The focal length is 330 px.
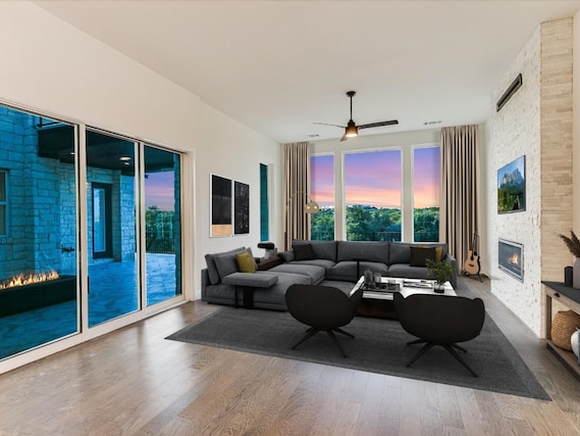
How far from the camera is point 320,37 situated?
3.67 metres

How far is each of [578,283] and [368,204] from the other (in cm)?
534

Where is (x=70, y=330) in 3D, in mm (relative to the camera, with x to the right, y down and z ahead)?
(-2346, 1200, 3466)

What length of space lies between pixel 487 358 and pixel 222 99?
5.16 m

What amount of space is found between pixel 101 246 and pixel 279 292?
2.37m

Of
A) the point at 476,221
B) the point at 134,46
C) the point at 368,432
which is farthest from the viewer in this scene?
the point at 476,221

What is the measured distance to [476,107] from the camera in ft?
20.2

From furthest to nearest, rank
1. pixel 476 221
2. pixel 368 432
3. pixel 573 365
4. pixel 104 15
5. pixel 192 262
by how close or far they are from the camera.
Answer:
pixel 476 221, pixel 192 262, pixel 104 15, pixel 573 365, pixel 368 432

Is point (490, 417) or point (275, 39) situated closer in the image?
point (490, 417)

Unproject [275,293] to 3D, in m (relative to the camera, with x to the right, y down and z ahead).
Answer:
(-0.20, 1.07, 4.64)

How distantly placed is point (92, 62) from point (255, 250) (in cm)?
486

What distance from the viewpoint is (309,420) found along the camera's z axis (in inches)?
84.9

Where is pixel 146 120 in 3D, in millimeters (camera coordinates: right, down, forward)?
(-1921, -1294, 4332)

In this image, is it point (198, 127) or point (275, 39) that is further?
point (198, 127)

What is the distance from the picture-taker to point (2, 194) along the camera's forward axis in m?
2.92

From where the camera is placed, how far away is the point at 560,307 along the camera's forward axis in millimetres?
3461

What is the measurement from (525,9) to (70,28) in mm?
4620

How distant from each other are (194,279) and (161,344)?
193cm

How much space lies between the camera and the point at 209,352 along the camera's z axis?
3.23 meters

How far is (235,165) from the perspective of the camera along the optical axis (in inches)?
267

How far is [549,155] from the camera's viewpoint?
3.49 meters

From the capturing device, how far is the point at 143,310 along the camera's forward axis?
439cm

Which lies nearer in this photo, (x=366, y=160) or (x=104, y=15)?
(x=104, y=15)
